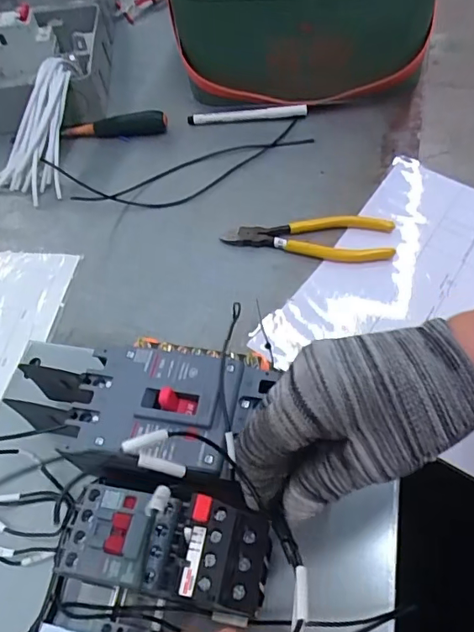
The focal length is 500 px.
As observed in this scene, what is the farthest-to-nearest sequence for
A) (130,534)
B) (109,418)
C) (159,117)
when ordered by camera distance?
(159,117), (109,418), (130,534)

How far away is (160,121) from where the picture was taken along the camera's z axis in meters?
0.584

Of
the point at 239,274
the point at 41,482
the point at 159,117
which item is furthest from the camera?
the point at 159,117

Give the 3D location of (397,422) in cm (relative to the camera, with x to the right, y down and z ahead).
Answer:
(7.2, 4.8, 22.5)

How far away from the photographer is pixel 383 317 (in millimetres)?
435

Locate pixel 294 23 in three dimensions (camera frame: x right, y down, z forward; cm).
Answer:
(6.3, -32.0, 54.5)

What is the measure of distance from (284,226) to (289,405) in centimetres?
28.6

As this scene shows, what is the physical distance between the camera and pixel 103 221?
521 millimetres

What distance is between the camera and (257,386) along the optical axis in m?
0.333

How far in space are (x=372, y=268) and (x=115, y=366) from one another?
0.253 meters

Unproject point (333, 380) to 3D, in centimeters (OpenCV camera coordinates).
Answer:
(4.4, 3.0, 22.9)

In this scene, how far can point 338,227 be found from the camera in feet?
1.611

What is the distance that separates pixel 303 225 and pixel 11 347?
28.9cm

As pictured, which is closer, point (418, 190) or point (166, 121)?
point (418, 190)

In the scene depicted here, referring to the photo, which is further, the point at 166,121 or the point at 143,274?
the point at 166,121

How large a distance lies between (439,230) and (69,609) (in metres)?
0.434

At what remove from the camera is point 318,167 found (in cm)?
55.0

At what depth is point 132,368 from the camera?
0.339 metres

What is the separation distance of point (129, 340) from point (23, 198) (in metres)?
0.227

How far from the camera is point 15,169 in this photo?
557 millimetres

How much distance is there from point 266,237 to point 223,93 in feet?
0.718

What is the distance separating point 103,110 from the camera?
612 mm
